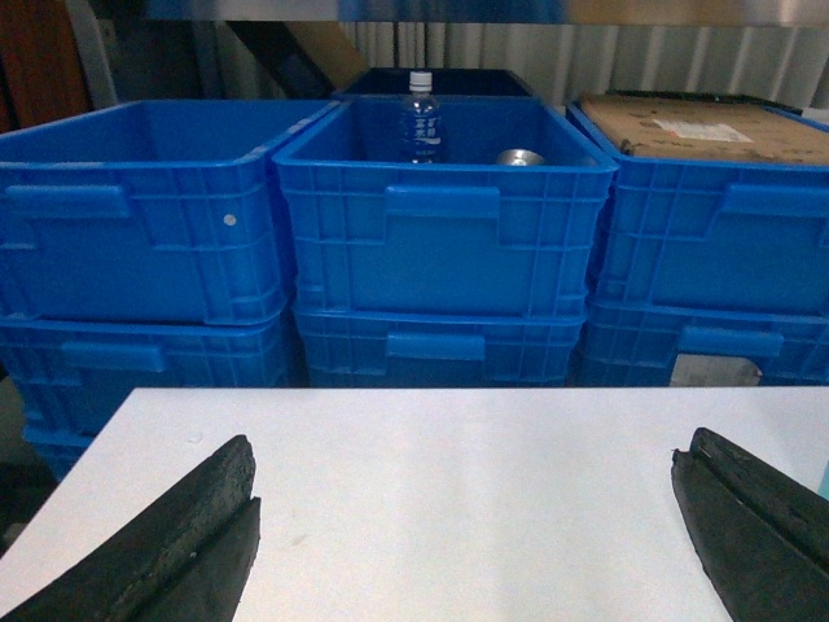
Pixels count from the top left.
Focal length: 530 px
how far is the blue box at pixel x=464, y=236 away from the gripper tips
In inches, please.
16.1 inches
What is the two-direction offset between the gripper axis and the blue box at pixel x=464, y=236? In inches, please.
1.2 inches right, 4.3 inches down
